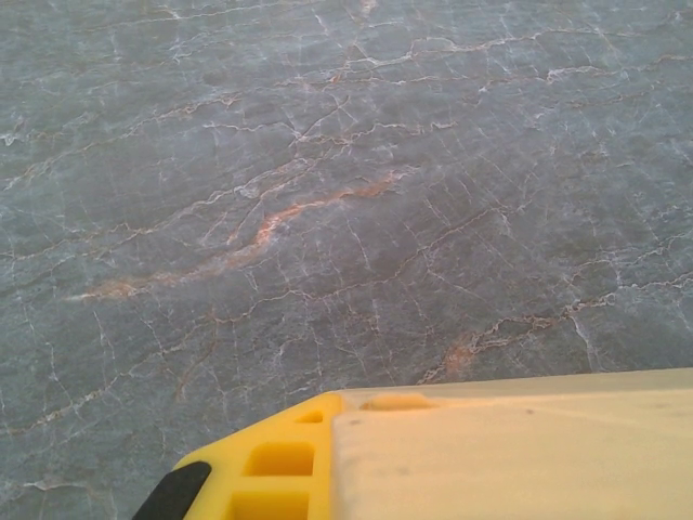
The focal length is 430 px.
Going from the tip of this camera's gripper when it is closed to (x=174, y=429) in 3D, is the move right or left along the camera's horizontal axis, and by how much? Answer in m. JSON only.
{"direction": "left", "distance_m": 0.071}

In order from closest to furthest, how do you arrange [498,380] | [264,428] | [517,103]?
[264,428] → [498,380] → [517,103]

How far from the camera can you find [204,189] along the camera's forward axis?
232mm

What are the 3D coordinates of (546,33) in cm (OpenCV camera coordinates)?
(14.6, -16.3, 30.1)

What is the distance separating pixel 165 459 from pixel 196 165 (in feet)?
0.495

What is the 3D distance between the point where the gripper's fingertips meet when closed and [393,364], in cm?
10.2

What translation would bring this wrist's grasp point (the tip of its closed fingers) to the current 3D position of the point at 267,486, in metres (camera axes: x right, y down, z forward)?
(-0.011, -0.003, -0.035)

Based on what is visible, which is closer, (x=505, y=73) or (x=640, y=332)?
(x=640, y=332)

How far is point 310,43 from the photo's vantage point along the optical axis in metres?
0.288

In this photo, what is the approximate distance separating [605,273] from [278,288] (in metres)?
0.166

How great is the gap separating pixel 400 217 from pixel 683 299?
0.484ft

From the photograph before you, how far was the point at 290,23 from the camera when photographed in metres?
0.297

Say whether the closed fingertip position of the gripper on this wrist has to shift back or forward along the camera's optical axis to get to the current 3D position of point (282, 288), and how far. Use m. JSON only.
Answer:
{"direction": "forward", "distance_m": 0.114}

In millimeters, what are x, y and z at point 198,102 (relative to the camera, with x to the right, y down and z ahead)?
(-88, -98, 261)

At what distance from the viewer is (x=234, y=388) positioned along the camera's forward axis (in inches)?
7.32

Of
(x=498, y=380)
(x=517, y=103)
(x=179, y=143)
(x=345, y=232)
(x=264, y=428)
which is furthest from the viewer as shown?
(x=517, y=103)

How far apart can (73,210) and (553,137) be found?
0.277 m

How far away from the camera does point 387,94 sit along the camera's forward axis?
0.881ft

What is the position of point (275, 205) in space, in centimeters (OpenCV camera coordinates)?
(-3.5, -3.0, 22.9)

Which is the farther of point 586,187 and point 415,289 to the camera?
point 586,187

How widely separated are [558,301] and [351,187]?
0.396ft

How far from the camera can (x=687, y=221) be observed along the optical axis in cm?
23.2

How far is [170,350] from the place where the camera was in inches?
7.58

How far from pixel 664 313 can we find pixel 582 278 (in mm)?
41

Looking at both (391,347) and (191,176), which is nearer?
(391,347)

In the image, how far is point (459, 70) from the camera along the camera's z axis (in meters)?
0.280

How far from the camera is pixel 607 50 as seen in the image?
0.966 feet
